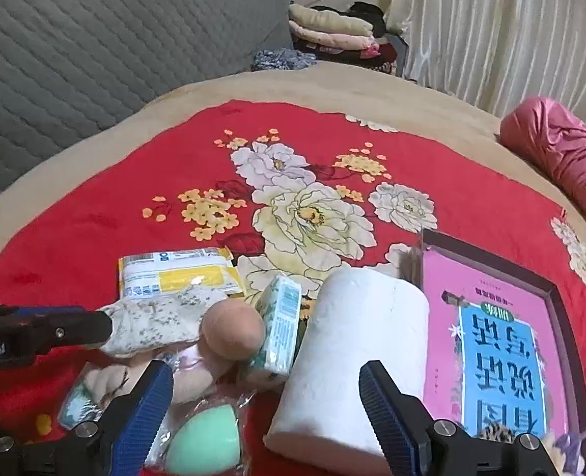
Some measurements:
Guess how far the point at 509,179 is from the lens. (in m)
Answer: Estimated at 0.602 m.
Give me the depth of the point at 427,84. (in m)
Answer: Somewhere near 2.336 m.
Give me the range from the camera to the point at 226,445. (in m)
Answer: 0.148 m, roughly.
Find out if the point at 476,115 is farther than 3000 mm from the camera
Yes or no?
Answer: No
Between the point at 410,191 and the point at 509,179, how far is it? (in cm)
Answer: They're about 35.2 cm apart.
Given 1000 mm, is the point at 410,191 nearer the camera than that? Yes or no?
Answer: Yes
